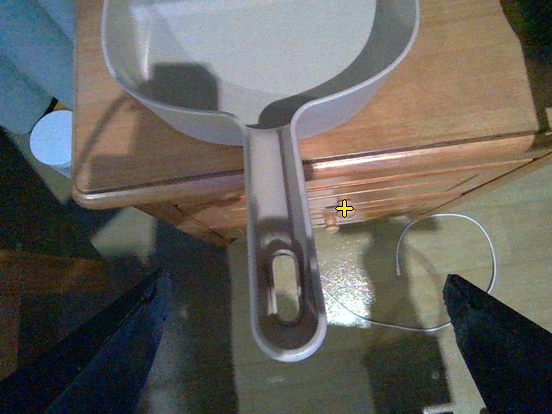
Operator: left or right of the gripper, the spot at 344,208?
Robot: right
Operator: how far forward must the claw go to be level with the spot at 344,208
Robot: 0.293 metres
